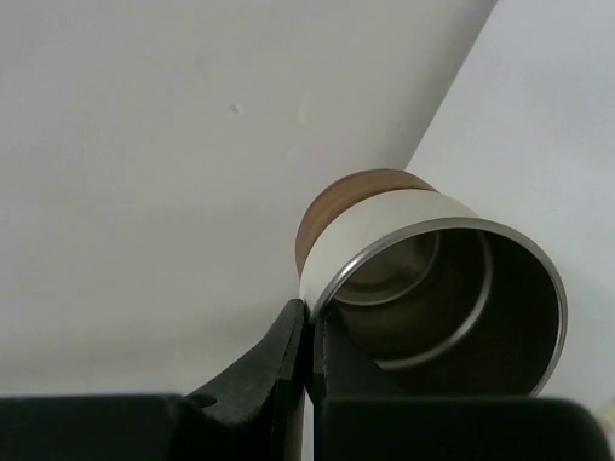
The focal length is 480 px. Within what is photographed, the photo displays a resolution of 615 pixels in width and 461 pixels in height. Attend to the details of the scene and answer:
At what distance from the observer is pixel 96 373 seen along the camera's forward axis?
0.576 meters

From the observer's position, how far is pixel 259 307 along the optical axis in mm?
589

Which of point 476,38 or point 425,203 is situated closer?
point 425,203

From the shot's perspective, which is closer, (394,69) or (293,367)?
(293,367)

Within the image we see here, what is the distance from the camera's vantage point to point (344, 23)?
420 mm

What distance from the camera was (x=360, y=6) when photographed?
416mm

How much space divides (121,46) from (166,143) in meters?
0.088

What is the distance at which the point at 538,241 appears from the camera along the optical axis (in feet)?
1.076

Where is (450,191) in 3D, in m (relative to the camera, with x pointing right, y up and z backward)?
(0.127, 0.034, -0.418)

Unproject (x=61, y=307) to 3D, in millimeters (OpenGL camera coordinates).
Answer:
(-258, -82, -510)

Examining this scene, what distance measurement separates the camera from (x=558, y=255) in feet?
1.020

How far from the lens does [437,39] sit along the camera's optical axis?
0.449m

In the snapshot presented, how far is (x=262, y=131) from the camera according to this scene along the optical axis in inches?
18.00

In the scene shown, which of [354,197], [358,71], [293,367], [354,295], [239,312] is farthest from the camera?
[239,312]

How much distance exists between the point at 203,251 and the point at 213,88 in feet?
0.577

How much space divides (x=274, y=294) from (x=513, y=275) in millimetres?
444

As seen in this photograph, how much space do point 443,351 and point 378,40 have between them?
1.118ft

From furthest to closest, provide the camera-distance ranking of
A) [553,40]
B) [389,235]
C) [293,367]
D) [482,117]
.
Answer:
[482,117] → [553,40] → [389,235] → [293,367]

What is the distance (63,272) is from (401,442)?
1.709ft

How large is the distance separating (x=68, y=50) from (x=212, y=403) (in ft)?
1.270

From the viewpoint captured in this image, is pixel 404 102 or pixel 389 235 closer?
pixel 389 235

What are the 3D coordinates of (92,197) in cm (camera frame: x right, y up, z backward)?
(-19.8, 3.0, -45.1)

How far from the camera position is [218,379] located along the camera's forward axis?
0.086m
